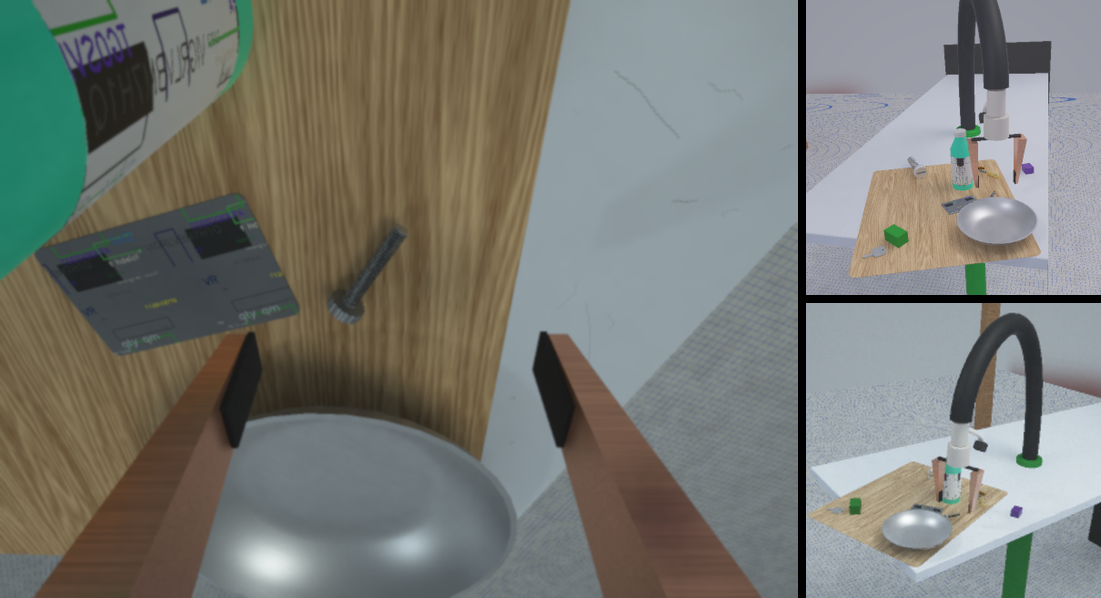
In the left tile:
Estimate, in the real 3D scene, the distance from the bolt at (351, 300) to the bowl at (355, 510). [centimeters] Around 14.5 cm
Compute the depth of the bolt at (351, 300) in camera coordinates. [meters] Around 0.188 m
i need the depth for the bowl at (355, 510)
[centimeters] Around 27.7 cm
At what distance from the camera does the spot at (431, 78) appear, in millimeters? Around 152 mm
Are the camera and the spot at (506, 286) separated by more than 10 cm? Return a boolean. True
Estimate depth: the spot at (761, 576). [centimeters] Around 209.9 cm
